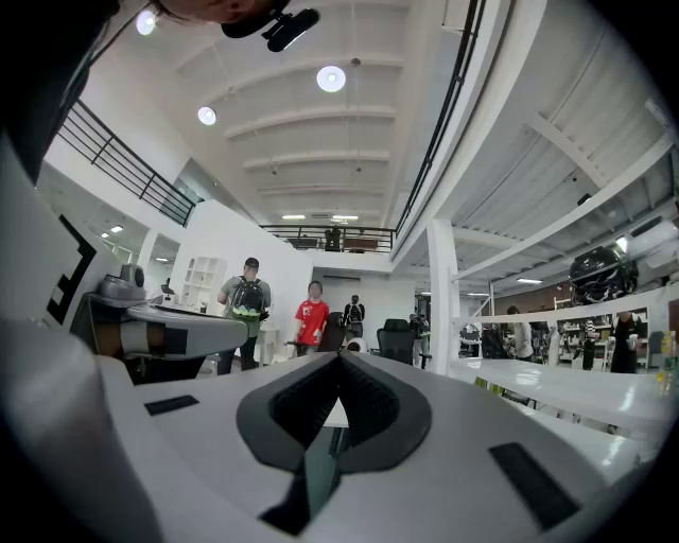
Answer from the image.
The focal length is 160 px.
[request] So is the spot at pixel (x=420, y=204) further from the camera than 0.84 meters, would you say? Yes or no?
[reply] yes
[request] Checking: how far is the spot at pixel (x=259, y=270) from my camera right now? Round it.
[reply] 280 centimeters
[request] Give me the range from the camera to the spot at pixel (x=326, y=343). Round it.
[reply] 172 centimeters
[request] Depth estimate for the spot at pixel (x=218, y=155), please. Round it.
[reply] 411 centimeters
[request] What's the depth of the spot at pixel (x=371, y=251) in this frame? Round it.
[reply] 457 centimeters
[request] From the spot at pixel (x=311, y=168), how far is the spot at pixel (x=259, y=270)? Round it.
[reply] 452 centimeters
